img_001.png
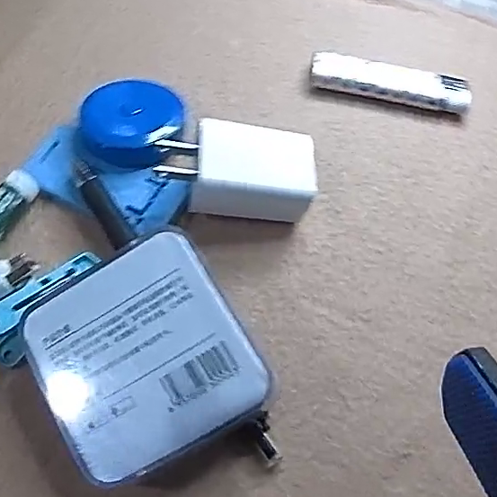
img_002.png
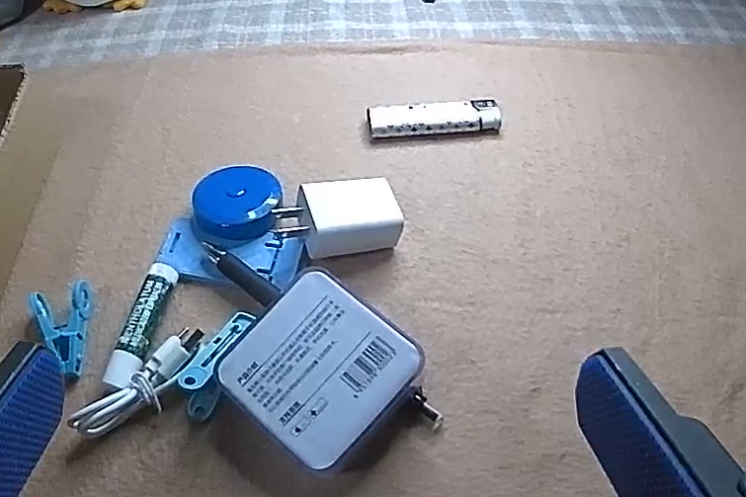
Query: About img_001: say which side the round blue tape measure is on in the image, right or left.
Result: left
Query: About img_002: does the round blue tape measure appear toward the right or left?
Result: left
